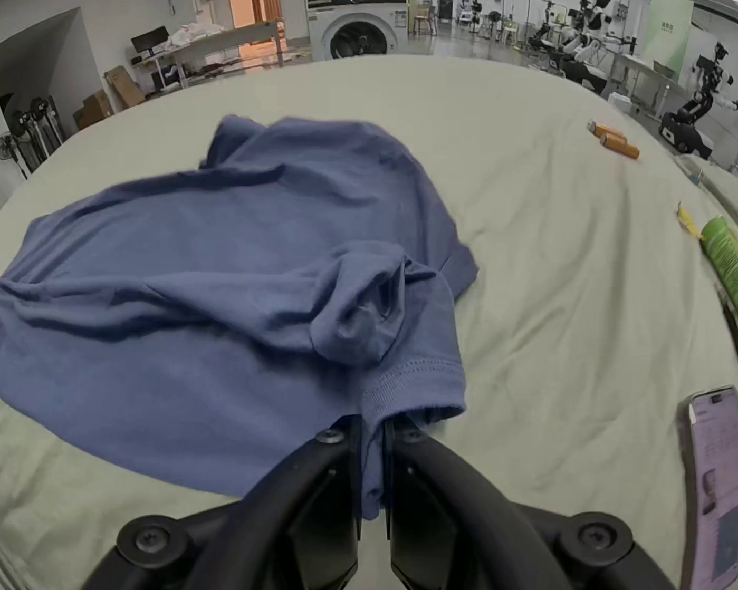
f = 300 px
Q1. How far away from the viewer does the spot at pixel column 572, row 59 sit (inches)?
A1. 106.8 inches.

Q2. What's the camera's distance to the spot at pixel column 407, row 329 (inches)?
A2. 7.4 inches.

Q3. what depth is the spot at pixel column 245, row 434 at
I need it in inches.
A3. 7.0 inches.

